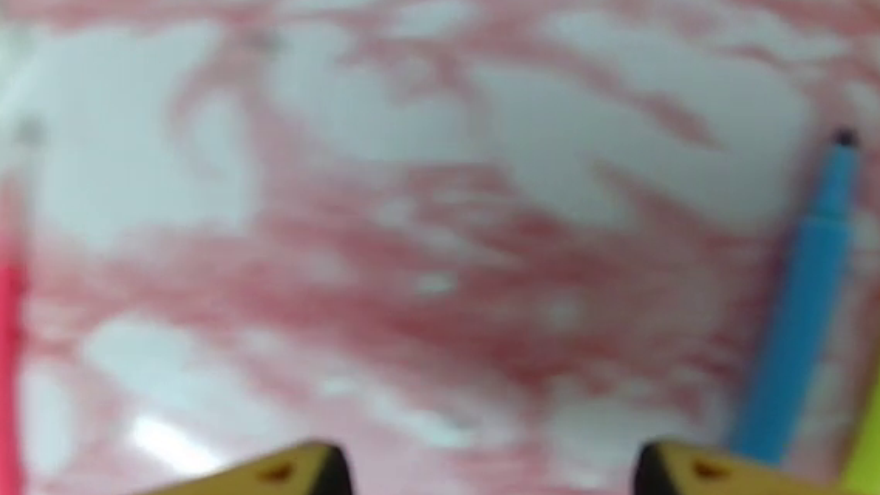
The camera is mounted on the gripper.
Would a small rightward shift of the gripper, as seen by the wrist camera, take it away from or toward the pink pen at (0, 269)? away from
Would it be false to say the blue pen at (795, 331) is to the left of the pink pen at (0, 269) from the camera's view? yes
